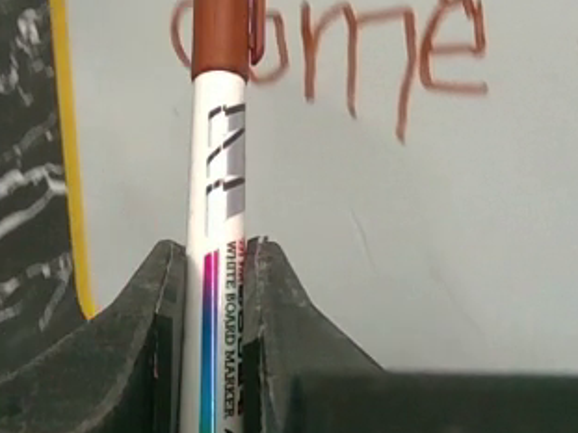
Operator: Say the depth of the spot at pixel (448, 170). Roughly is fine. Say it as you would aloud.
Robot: twenty-seven centimetres
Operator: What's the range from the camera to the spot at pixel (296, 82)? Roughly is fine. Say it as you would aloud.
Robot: twenty-eight centimetres
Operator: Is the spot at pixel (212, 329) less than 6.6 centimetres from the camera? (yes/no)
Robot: no
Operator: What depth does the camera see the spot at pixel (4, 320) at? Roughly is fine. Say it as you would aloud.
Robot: thirty-nine centimetres
